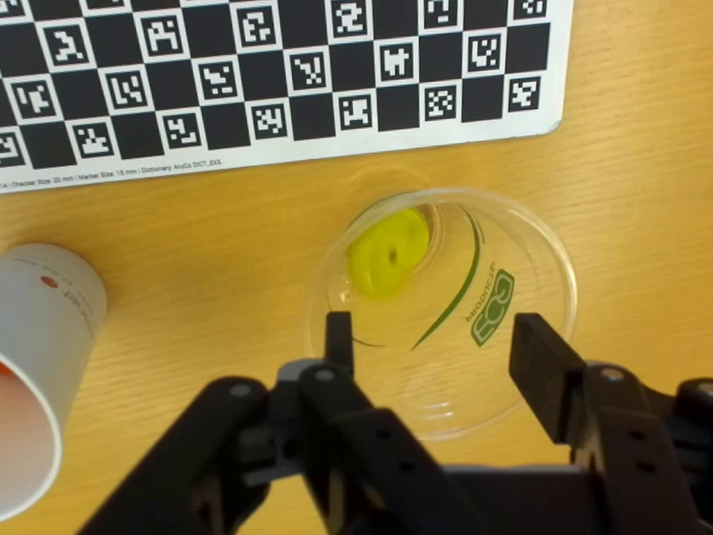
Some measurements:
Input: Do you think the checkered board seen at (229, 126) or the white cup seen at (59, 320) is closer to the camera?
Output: The white cup
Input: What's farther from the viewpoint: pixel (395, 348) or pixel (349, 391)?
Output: Pixel (395, 348)
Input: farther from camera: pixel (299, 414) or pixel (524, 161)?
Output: Pixel (524, 161)
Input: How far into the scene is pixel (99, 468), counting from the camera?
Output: ~13 inches
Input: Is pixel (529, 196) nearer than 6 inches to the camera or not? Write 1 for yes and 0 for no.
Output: 0
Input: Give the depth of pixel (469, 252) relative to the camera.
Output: ~12 inches
